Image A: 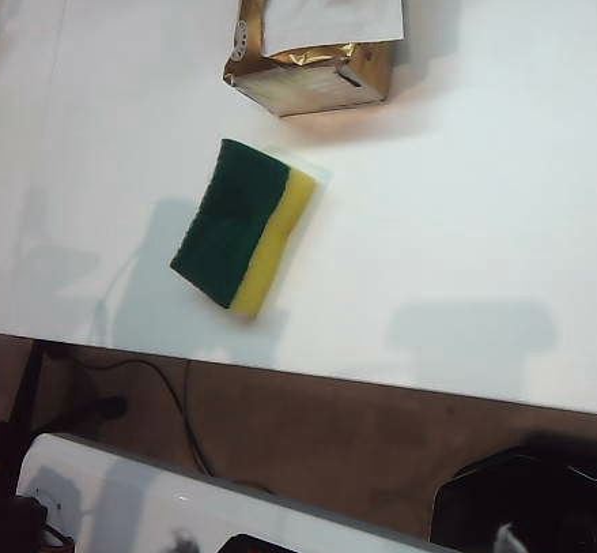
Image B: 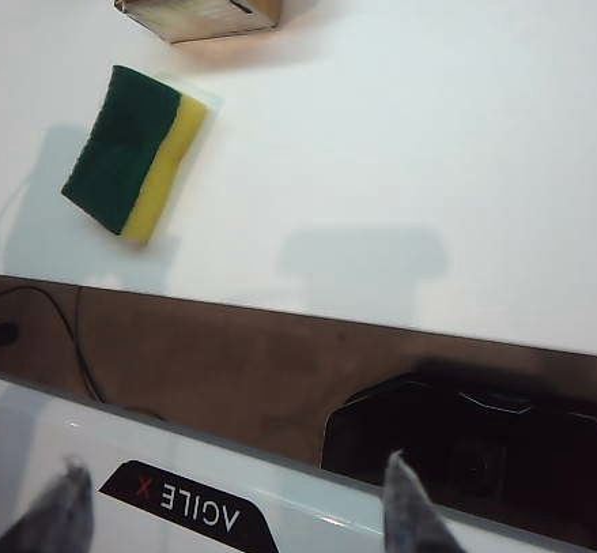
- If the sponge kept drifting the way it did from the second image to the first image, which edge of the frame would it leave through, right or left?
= right
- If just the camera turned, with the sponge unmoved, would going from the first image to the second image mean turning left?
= no
